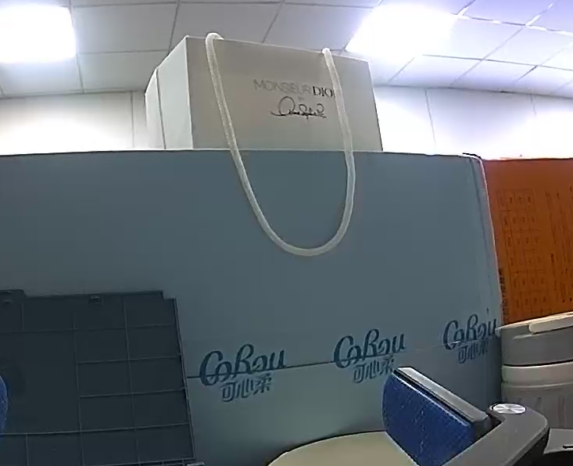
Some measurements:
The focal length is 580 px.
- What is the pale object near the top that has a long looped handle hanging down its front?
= A shopping bag
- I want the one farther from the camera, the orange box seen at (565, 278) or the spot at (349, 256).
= orange box seen at (565, 278)
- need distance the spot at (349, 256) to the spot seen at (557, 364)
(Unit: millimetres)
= 158
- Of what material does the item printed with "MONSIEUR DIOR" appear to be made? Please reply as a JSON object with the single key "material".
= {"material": "paper"}
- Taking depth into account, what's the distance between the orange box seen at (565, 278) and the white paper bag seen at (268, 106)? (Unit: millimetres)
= 297
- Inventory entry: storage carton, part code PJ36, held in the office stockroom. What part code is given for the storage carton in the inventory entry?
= PJ36
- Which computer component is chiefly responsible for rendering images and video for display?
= The graphics processing unit (GPU)
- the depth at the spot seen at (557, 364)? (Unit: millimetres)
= 347
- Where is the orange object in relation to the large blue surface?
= To its right
